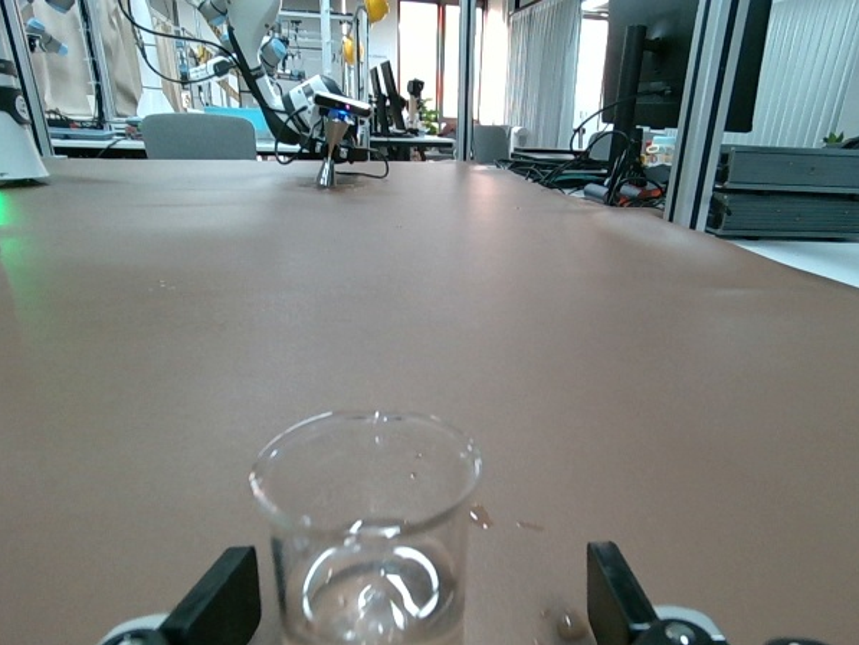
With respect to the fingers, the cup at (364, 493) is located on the left.
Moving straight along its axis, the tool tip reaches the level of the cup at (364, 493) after 4 cm.
